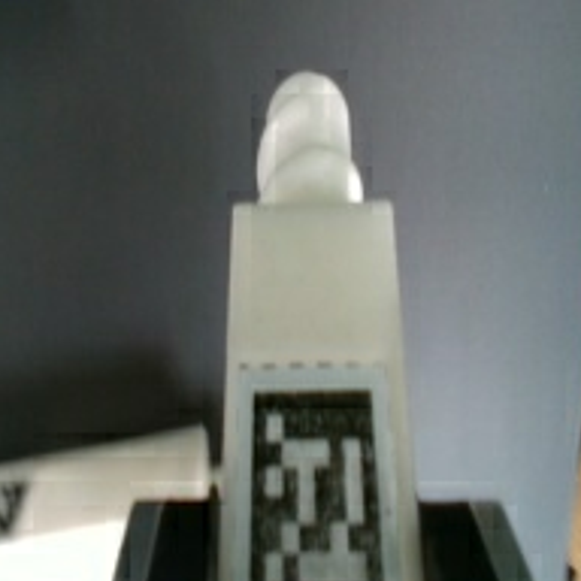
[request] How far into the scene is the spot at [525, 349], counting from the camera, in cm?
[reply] Its depth is about 21.2cm.
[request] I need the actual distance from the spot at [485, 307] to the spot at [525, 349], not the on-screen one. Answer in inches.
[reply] 0.9in or so.
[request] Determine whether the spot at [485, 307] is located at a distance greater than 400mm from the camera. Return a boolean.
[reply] false
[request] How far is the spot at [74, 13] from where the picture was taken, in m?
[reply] About 0.167m.
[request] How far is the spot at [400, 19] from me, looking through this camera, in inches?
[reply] Roughly 7.1in from the viewpoint.
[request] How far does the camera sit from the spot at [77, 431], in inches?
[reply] It's roughly 7.8in from the lens.
